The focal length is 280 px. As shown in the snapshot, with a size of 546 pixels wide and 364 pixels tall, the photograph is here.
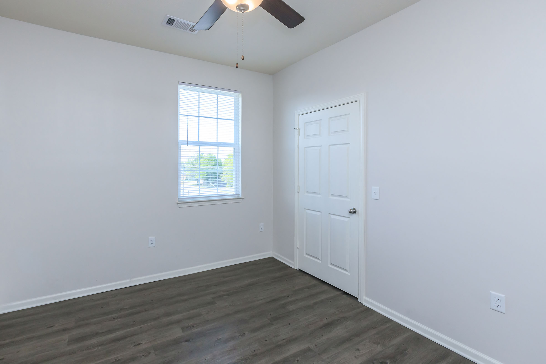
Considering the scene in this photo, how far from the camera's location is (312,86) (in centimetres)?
338

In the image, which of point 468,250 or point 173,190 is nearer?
point 468,250

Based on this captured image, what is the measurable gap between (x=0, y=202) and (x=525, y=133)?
4.26 metres

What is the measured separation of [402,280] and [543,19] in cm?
205

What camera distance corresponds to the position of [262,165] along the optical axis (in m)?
4.10

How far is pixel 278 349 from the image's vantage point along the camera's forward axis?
2064mm

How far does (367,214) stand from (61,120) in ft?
10.6

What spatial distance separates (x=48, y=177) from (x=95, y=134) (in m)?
0.61

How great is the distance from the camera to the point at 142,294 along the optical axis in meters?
2.96

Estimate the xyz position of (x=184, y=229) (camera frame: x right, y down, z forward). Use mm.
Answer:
(-1130, 602, 3510)

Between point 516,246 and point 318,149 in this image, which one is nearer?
point 516,246

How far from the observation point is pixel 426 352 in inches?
79.7

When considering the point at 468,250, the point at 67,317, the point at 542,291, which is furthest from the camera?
the point at 67,317

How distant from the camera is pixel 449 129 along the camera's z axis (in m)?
2.08

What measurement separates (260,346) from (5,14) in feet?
11.9

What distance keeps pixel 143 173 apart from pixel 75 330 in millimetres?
1645

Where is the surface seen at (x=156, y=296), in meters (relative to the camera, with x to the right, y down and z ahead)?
(-1.24, 1.22, 2.94)

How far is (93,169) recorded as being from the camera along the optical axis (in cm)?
296

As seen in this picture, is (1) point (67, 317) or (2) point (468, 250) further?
(1) point (67, 317)

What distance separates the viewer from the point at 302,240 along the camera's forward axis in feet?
11.8

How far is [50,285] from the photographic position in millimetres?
2783

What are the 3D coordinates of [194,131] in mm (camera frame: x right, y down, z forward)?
(-1016, -661, 3580)

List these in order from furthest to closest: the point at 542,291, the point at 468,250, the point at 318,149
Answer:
the point at 318,149 → the point at 468,250 → the point at 542,291
